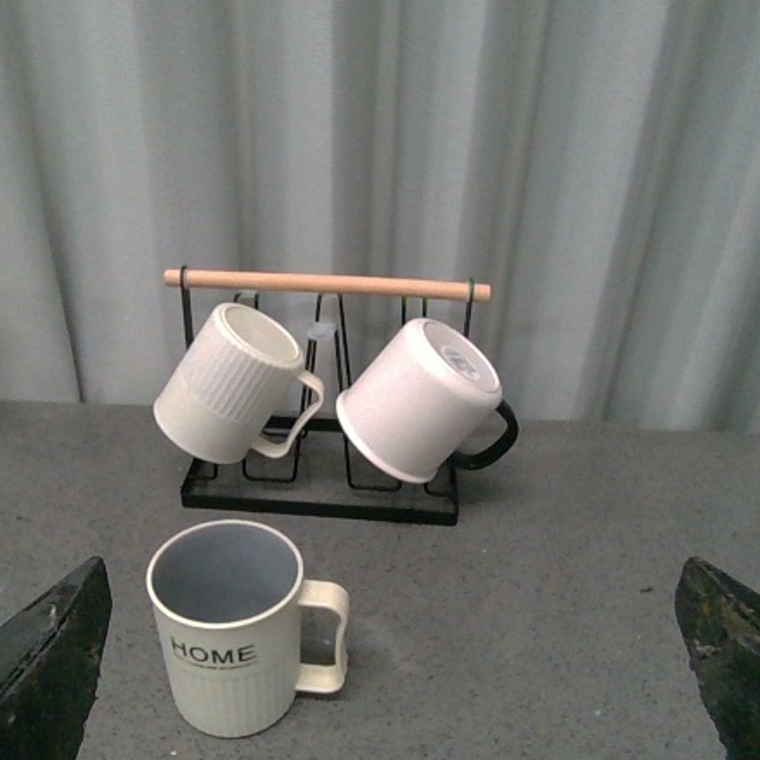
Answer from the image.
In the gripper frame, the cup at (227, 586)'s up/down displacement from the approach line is twenty-three centimetres down.
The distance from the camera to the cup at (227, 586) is forty-three centimetres.
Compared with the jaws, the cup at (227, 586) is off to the left.
